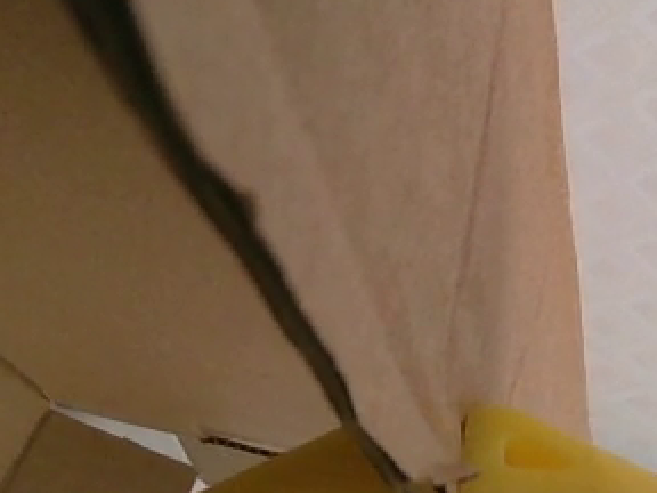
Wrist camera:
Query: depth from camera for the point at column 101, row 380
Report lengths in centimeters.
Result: 22.8 centimeters.
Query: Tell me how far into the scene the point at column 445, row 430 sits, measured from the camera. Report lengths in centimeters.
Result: 8.2 centimeters.
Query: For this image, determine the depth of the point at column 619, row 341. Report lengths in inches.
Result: 27.3 inches.
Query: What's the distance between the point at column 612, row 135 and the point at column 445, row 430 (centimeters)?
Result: 50.0 centimeters.
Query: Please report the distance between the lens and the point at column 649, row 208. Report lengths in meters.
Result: 0.576 meters.
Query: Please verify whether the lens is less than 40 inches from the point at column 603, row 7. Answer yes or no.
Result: Yes.
